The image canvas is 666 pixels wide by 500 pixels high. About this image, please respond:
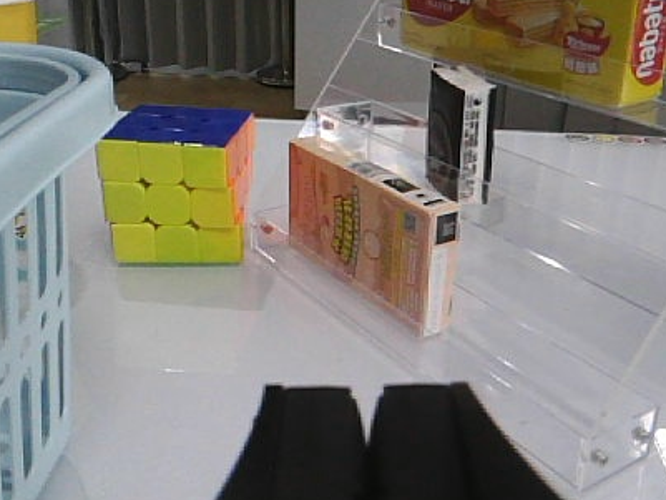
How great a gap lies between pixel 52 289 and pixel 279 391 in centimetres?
25.1

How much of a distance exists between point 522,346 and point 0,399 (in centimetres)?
30.5

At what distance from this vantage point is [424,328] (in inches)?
19.85

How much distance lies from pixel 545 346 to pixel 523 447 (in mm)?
101

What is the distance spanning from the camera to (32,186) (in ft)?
0.847

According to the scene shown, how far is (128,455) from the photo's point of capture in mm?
402

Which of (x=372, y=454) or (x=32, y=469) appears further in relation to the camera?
(x=32, y=469)

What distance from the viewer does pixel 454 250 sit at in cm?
48.7

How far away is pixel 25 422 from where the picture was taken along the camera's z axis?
1.125 ft

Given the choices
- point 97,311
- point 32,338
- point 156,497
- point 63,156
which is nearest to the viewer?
point 63,156

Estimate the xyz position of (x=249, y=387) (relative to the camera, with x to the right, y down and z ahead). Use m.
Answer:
(-0.046, 0.076, 0.457)

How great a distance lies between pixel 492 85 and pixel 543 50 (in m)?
0.039

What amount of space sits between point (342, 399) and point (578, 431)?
348 mm

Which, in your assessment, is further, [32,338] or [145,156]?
[145,156]

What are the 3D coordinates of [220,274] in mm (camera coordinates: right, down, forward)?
(-79, 17, 576)

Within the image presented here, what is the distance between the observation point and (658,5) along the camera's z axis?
442 millimetres

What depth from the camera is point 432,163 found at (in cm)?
52.6

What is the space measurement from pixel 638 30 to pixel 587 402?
0.675 ft

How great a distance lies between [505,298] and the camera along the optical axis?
552 millimetres

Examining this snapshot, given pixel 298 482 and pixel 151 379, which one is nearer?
pixel 298 482

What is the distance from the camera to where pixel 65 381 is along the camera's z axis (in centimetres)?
38.2

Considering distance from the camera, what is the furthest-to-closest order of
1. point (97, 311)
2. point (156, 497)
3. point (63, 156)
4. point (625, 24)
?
point (97, 311) > point (625, 24) > point (156, 497) > point (63, 156)

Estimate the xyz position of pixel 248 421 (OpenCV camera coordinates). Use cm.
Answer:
(-4.4, 8.9, 42.9)
